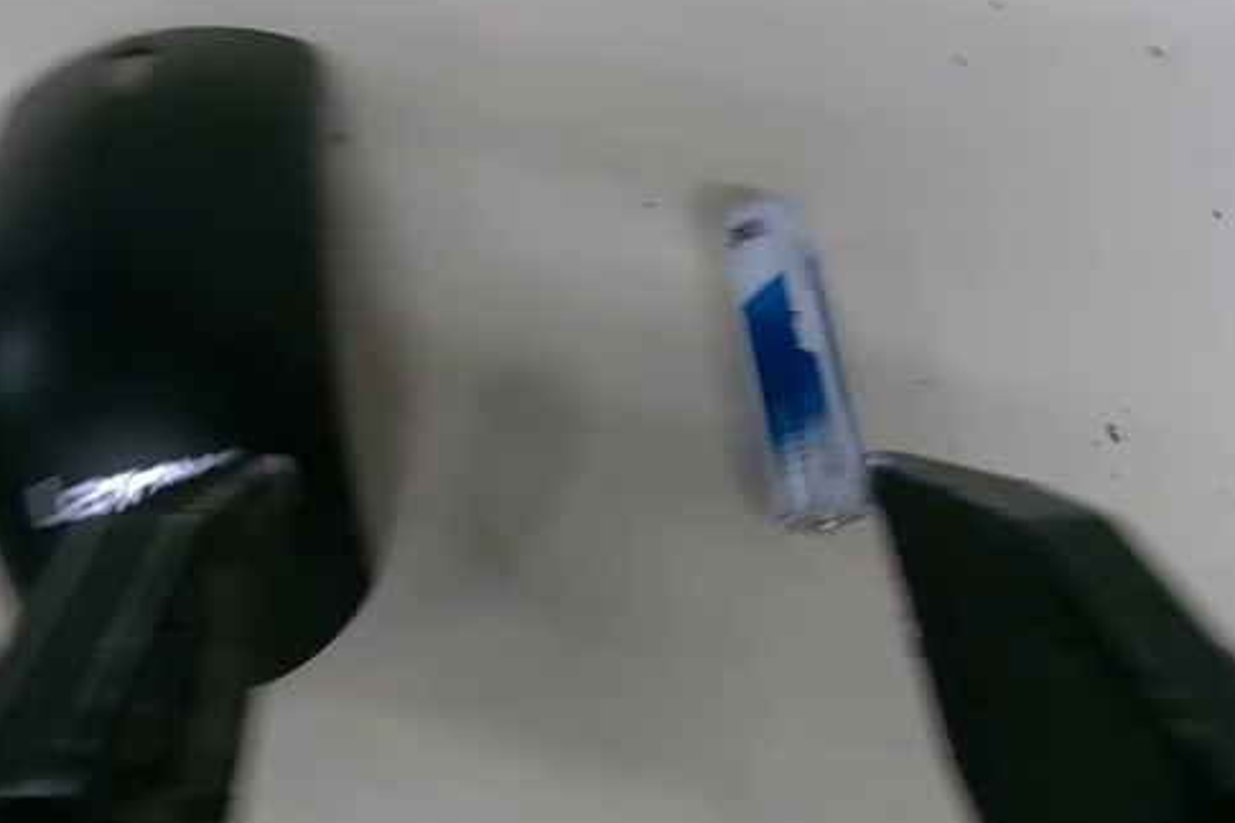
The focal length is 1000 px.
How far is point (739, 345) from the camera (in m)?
0.156
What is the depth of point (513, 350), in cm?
15.8
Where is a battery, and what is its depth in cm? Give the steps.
Position in the image: (811, 439)
Edges: (753, 370), (838, 355)
Size in pixels = √((838 − 753)² + (370 − 355)²) = 86 px
Physical size ≈ 1.2 cm
Distance from the camera = focal length × physical size ÷ size in pixels = 1000 × 1.2 ÷ 86 = 14.0 cm
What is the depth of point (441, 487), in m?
0.150
